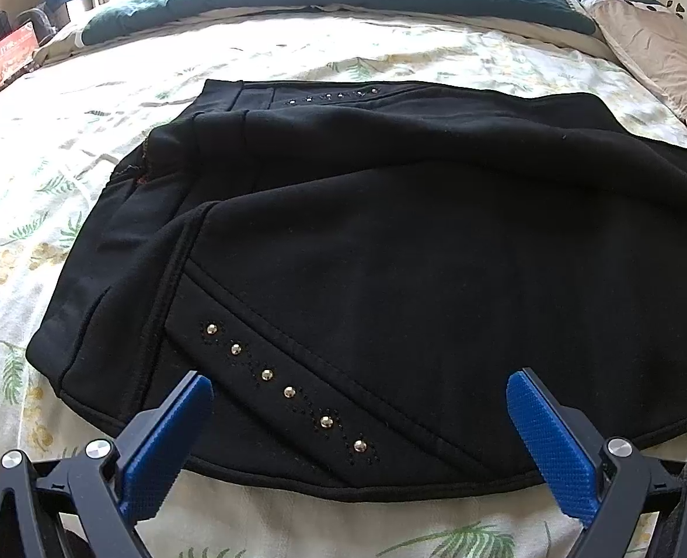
- Between pixel 94,110 and pixel 526,138, what's closest to the camera? Tell me briefly.
- The closer one is pixel 526,138.
- Find the distance between pixel 377,463 and the camera. Tell me briefly.
- Around 0.119m.
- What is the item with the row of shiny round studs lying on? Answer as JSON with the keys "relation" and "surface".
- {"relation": "on", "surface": "a bed with a leaf-patterned sheet"}
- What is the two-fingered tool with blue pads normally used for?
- It is used for grasping and holding objects.
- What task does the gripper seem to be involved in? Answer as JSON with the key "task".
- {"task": "handling or folding a black garment"}
